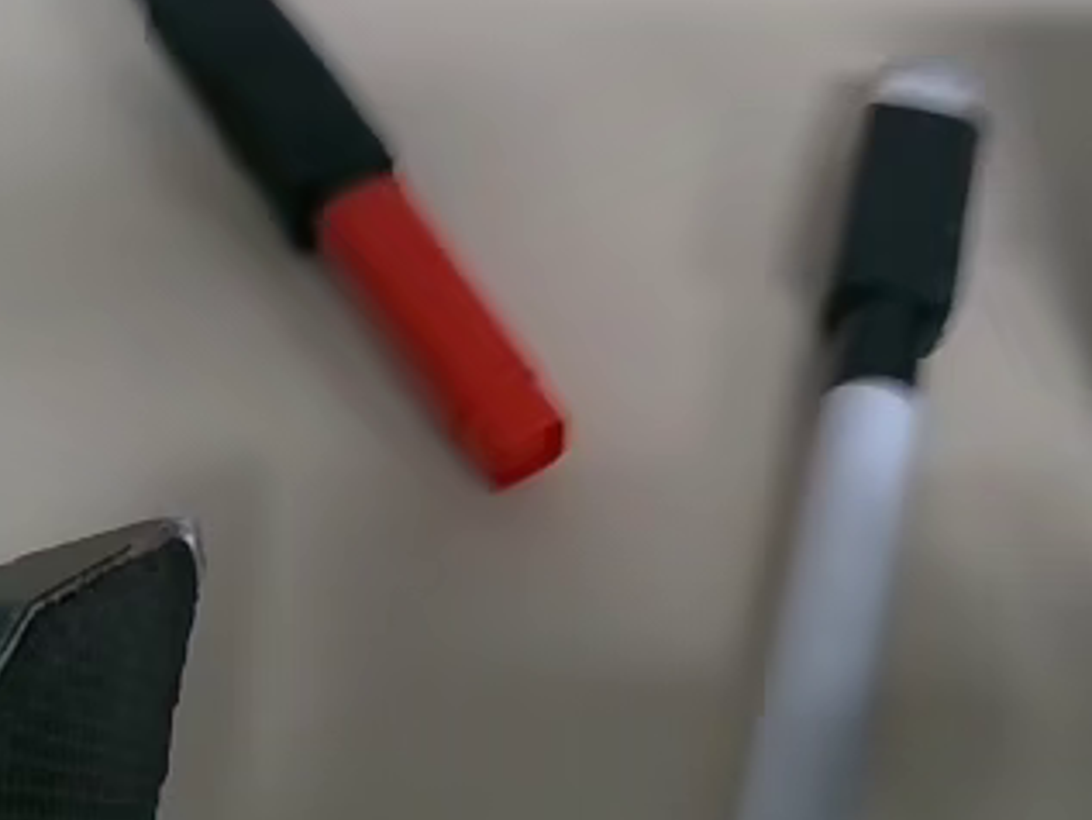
Input: How much is the width of the black cap seen at (904, 229)?
Output: approximately 1.1 centimeters
Input: How far back from the lens is the black cap seen at (904, 229)?
Output: approximately 13.0 centimeters
Input: If I drew a straight line from the red cap seen at (442, 332) to the black cap seen at (904, 229), how long would it be?
Output: approximately 4.5 centimeters
